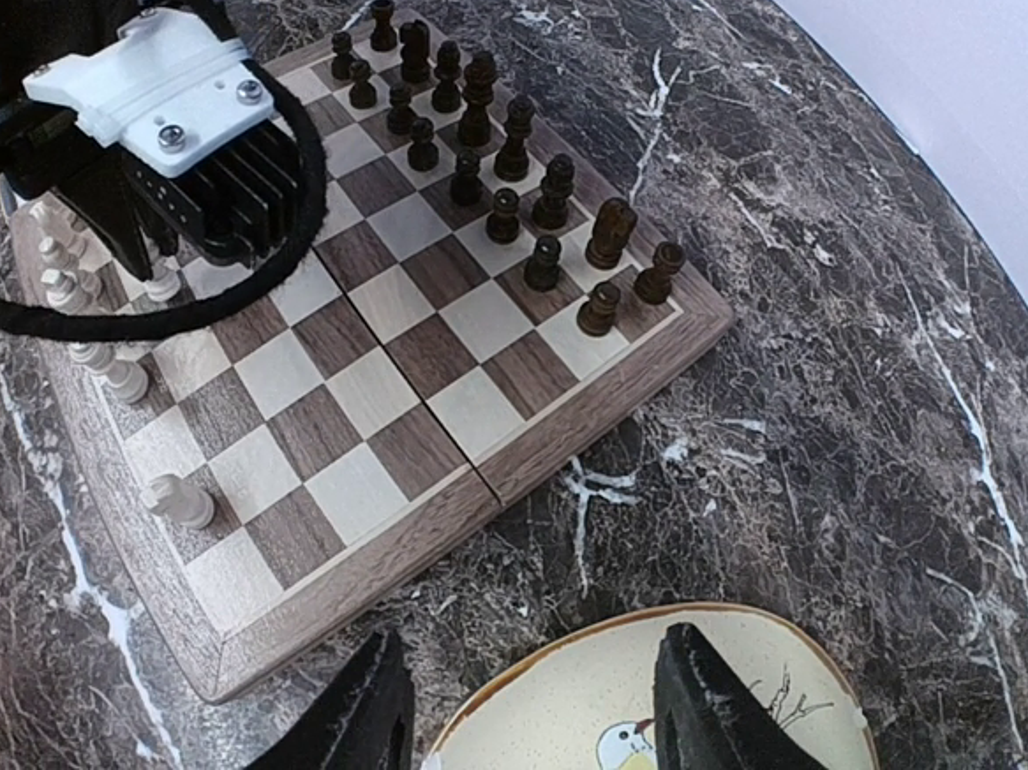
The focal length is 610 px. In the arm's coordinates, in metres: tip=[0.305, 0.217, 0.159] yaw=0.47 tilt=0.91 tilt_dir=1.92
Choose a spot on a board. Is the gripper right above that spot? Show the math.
Board: at (358, 418)
Spot straight below the gripper: (479, 637)
Gap right in the image ≈ -0.052 m
Gap up in the image ≈ 0.084 m
Image right, in the arm's axes = (cos(yaw), sin(yaw)) = (cos(0.47), sin(0.47)) = (0.892, 0.453)
Image up, in the arm's axes = (-sin(yaw), cos(yaw)) = (-0.453, 0.892)
Move = gap right × image right + gap up × image up = -0.052 × (0.892, 0.453) + 0.084 × (-0.453, 0.892) = (-0.084, 0.051) m
New position = tip + move = (0.305, 0.217) + (-0.084, 0.051) = (0.221, 0.268) m
Length of the move = √((-0.084)² + 0.051²) = 0.098 m
Lined up (within 0.02 m)? 0.098 ≥ 0.02, so no
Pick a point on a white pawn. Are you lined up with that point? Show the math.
White pawn: at (170, 497)
Spot straight below the gripper: (479, 637)
Gap right in the image ≈ -0.114 m
Gap up in the image ≈ 0.039 m
Image right, in the arm's axes = (cos(yaw), sin(yaw)) = (cos(0.47), sin(0.47)) = (0.892, 0.453)
Image up, in the arm's axes = (-sin(yaw), cos(yaw)) = (-0.453, 0.892)
Move = gap right × image right + gap up × image up = -0.114 × (0.892, 0.453) + 0.039 × (-0.453, 0.892) = (-0.119, -0.017) m
New position = tip + move = (0.305, 0.217) + (-0.119, -0.017) = (0.186, 0.200) m
Length of the move = √((-0.119)² + (-0.017)²) = 0.120 m
Lined up (within 0.02 m)? 0.120 ≥ 0.02, so no
